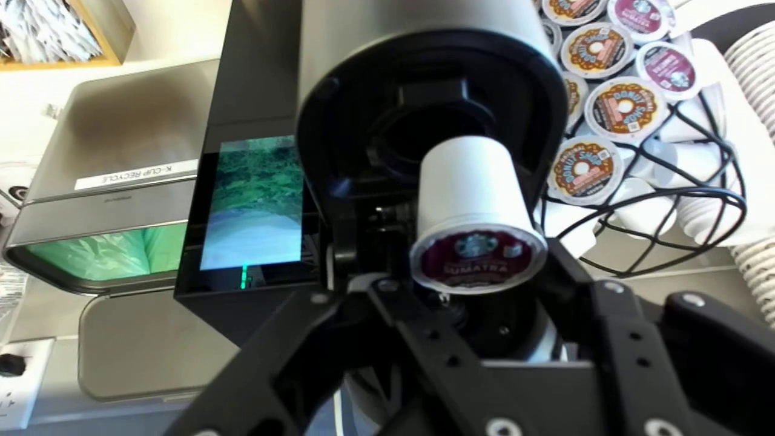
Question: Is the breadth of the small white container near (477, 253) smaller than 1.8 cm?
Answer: No

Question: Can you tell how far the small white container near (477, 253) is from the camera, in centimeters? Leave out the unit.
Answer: 15.5

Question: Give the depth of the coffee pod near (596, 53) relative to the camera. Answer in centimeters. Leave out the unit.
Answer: 33.8

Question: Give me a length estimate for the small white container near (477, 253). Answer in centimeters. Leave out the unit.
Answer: 5.9

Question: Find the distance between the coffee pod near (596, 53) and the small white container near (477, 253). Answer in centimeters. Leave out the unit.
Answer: 26.1

